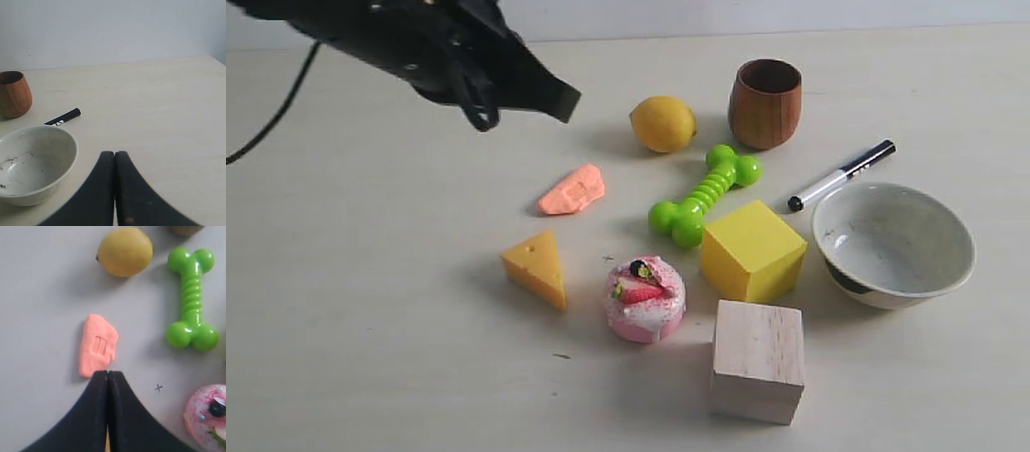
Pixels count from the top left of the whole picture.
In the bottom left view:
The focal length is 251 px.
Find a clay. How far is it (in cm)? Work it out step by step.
Position in the image: (98, 345)
Edge pixels: (80, 344), (115, 349)
Size in pixels = sqrt((115 - 80)^2 + (349 - 344)^2) = 35 px
Physical size: about 4.4 cm
Distance = focal length * physical size / size in pixels = 251 * 4.4 / 35 = 31.6 cm
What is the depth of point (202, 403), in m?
0.26
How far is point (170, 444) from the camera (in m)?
0.06
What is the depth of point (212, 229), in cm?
37.0
